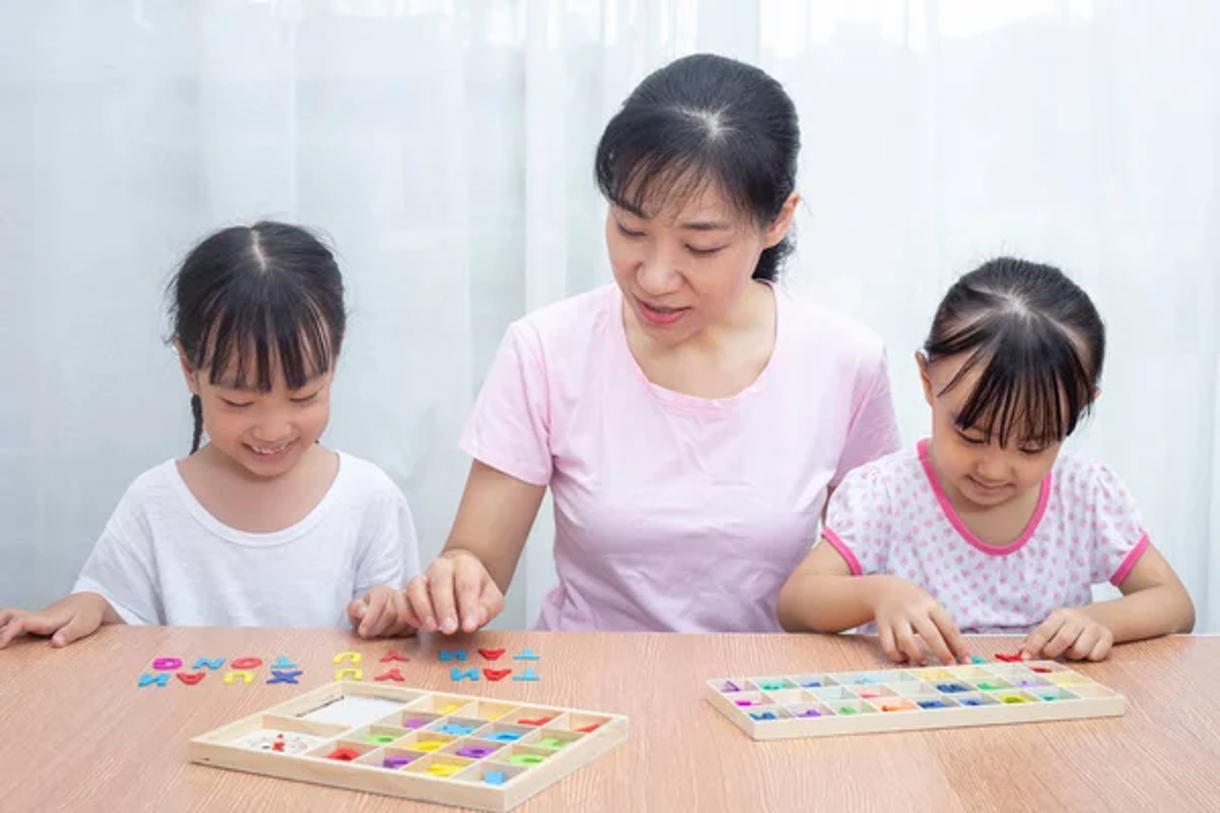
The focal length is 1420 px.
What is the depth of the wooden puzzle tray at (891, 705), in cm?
102.3
